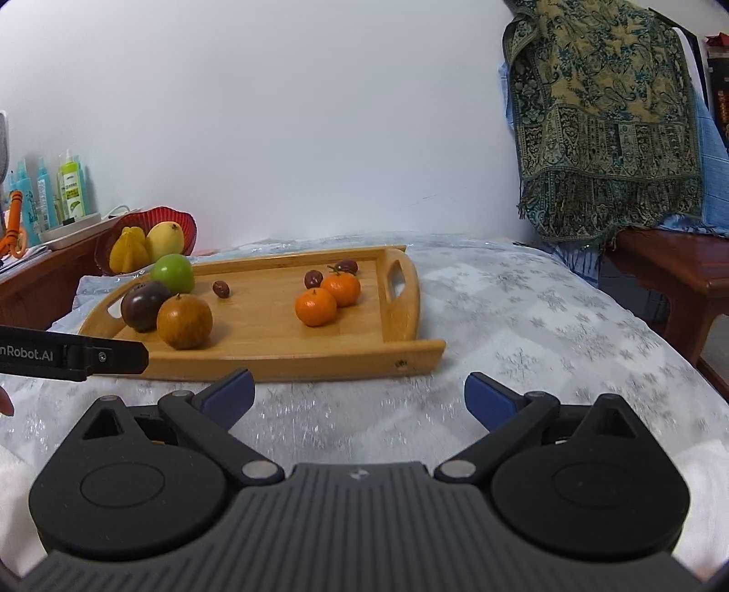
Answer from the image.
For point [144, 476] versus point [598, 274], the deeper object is point [598, 274].
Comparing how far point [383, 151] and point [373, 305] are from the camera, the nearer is point [373, 305].
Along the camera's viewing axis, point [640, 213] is five hundred forty-nine millimetres out.
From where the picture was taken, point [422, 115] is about six hundred sixty-three millimetres away.
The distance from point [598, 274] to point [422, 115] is five hundred nine millimetres.
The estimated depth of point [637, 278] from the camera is four hundred eighty-three millimetres.
